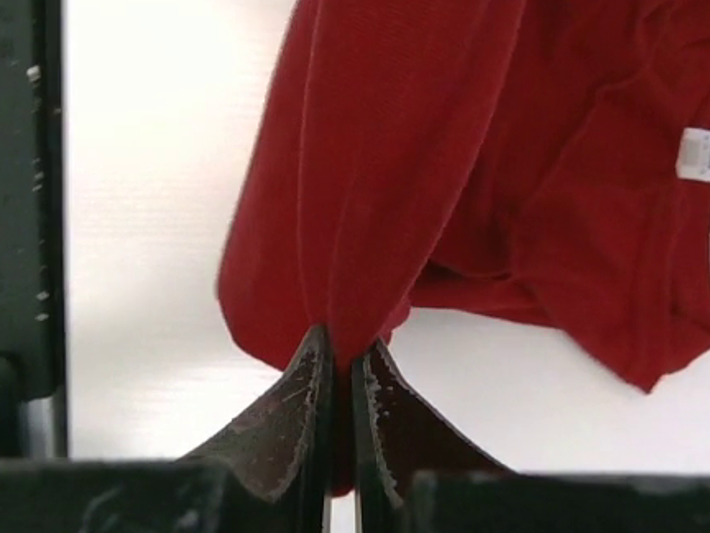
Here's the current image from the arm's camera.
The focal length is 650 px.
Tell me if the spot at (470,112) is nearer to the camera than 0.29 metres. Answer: yes
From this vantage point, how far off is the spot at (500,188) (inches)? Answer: About 12.3 inches from the camera.
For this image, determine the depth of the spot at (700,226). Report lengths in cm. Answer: Roughly 31.8 centimetres.
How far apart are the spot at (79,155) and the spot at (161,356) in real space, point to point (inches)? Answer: My estimate is 4.0 inches.
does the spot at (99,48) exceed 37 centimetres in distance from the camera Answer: no
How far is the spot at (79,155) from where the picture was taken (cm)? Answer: Depth: 29.4 centimetres.
